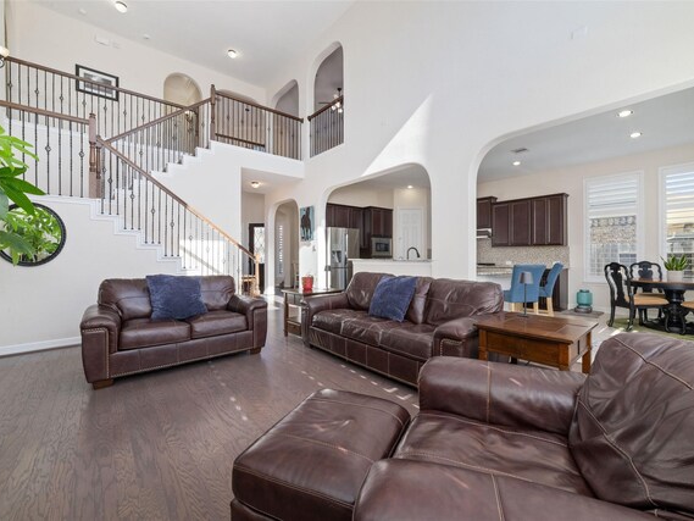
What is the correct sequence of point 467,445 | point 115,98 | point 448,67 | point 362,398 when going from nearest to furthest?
point 467,445 → point 362,398 → point 448,67 → point 115,98

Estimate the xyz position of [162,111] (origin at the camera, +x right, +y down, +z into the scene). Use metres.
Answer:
(-4.12, -3.34, 7.28)

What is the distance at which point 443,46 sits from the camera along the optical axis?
441cm

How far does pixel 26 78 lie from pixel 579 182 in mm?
10744

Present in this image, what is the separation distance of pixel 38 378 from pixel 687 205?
29.7 ft

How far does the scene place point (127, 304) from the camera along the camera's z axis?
11.4 feet

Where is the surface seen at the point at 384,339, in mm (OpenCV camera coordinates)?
(347, 720, 2919)

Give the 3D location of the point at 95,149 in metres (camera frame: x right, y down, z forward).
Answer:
(-3.49, -1.54, 4.53)

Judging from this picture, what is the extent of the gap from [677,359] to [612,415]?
0.86 feet

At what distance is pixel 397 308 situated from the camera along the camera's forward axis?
3352mm

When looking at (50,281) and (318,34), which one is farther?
(318,34)

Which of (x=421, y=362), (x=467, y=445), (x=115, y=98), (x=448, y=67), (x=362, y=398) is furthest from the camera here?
(x=115, y=98)

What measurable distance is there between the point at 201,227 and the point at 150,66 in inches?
172

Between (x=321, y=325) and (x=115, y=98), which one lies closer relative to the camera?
(x=321, y=325)

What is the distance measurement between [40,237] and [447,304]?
4359 mm

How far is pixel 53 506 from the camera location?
1.51 metres

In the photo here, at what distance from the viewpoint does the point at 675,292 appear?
4.54 m

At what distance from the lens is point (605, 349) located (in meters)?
1.30

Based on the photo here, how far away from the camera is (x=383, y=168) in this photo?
17.5ft

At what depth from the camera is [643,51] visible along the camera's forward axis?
2.78 meters

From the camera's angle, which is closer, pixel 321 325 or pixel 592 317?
pixel 321 325

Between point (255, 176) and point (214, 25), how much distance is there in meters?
2.98

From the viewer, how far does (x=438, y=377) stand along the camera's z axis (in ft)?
4.86
